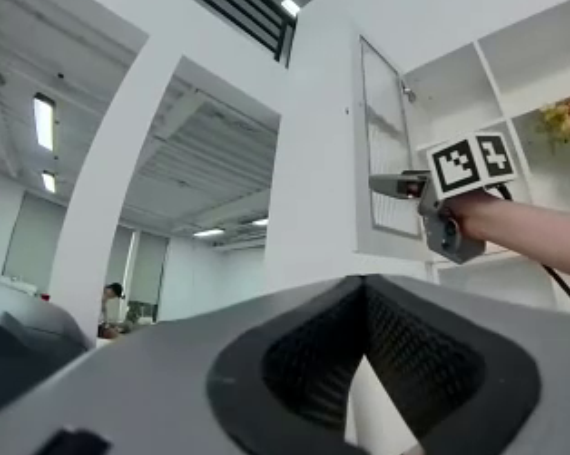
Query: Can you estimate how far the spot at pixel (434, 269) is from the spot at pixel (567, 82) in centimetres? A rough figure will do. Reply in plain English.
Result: Just about 77cm.
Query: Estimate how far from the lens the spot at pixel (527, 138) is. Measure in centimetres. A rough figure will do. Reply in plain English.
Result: 55cm from the camera.
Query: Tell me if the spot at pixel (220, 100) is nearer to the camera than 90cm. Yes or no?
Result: No
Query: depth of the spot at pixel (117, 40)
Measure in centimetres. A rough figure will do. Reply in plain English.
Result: 128cm or so.
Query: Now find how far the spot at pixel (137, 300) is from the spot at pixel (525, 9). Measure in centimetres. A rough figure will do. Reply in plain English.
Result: 746cm
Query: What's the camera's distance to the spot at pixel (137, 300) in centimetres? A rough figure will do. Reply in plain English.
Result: Looks like 621cm.
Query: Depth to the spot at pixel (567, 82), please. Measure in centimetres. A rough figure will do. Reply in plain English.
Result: The depth is 50cm.
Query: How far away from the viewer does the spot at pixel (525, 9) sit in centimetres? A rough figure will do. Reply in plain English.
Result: Roughly 58cm from the viewpoint.
